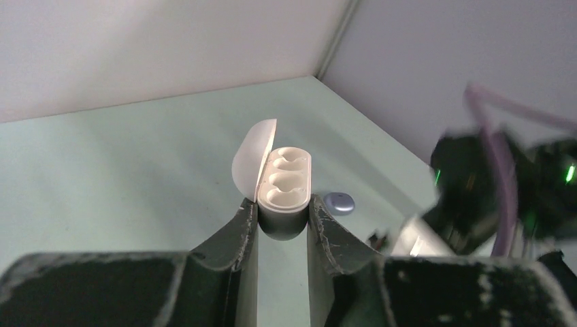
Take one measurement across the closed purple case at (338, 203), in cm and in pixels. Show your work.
Physical size ≈ 4.5 cm
Opposite edges: (338, 192), (338, 215)
Size in the image = 215 − 192 = 23 px
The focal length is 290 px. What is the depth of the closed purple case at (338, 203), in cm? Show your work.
Depth = focal length × physical size / size in the image = 290 × 4.5 / 23 = 56.7 cm
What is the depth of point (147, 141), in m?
0.523
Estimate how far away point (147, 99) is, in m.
0.606
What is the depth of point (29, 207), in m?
0.370
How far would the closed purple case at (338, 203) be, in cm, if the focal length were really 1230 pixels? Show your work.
Depth = focal length × physical size / size in the image = 1230 × 4.5 / 23 = 240.7 cm
